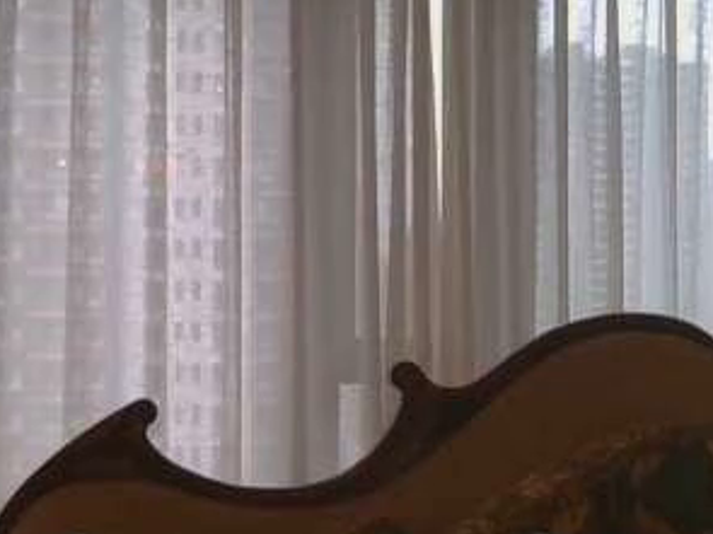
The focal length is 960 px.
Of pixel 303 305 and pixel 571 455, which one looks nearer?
pixel 571 455

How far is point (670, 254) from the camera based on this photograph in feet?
9.457

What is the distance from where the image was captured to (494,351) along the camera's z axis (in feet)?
8.937

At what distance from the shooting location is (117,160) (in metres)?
2.517

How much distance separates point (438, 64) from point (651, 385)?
1.139 metres

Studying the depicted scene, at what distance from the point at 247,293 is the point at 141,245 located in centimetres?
31.3

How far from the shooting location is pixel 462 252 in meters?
2.735

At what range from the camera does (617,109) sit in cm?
288.3

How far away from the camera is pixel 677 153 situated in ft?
9.557

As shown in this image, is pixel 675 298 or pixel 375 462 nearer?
pixel 375 462

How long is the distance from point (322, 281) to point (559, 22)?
102.8 cm

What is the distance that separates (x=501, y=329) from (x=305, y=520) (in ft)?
3.450

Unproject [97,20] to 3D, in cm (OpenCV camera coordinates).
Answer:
(-69.2, -65.7, 253.1)

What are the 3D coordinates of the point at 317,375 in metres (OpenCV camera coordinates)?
(-0.110, 0.299, 2.602)

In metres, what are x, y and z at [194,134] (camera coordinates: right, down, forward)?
(-0.440, -0.357, 2.570)

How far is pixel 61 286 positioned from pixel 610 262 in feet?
5.098

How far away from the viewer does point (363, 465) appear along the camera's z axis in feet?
6.621

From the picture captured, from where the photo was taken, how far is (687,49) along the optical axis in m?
2.944

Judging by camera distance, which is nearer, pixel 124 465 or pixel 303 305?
pixel 124 465

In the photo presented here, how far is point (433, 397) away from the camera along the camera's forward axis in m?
2.040

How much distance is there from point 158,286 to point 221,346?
234 mm
